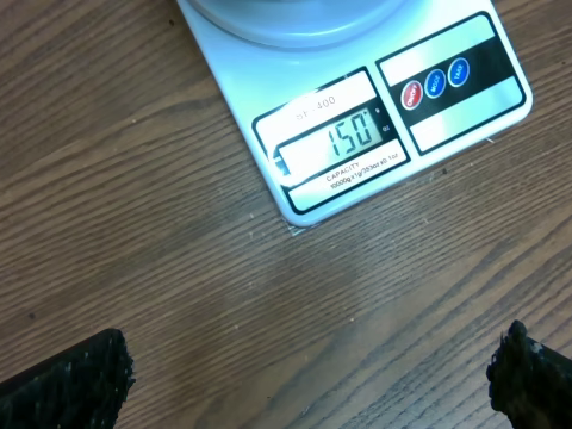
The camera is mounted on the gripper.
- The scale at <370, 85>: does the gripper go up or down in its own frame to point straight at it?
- Shift up.
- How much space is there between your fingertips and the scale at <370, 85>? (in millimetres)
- 153 mm from the fingertips.
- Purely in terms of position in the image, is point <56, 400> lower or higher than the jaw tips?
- In the image, point <56, 400> appears lower than the jaw tips.
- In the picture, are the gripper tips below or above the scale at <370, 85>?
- The gripper tips appear below the scale at <370, 85> in the picture.
